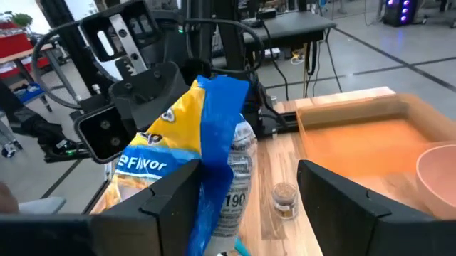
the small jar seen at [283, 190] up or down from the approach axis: down
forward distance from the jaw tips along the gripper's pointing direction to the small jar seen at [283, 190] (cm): 22
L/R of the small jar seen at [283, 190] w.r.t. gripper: right
